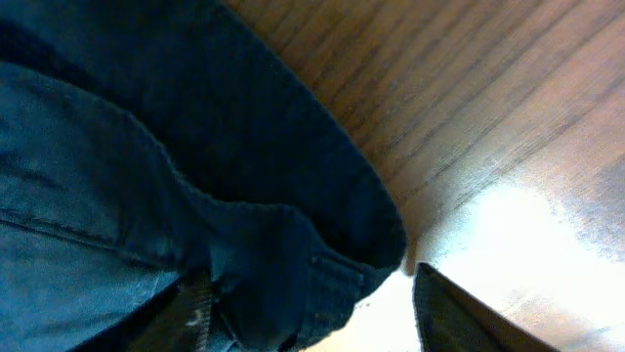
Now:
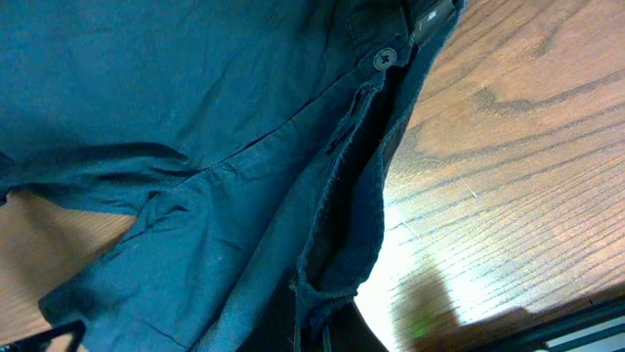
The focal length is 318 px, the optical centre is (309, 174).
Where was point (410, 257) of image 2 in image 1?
out of view
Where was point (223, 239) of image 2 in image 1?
out of view
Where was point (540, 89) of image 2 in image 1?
out of view
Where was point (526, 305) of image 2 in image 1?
out of view
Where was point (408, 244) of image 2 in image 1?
out of view
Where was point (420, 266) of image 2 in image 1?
out of view
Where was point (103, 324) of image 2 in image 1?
out of view
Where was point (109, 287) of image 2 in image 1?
out of view
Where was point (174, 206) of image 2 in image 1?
out of view
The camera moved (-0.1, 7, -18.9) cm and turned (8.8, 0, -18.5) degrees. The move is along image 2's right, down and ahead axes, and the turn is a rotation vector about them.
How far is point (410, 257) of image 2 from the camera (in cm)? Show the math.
Same point in image 1: out of view, so can't triangulate
Depth by eye ≈ 28.8 cm
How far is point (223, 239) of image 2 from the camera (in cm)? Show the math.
Same point in image 1: out of view, so can't triangulate
Depth by eye ≈ 31.3 cm
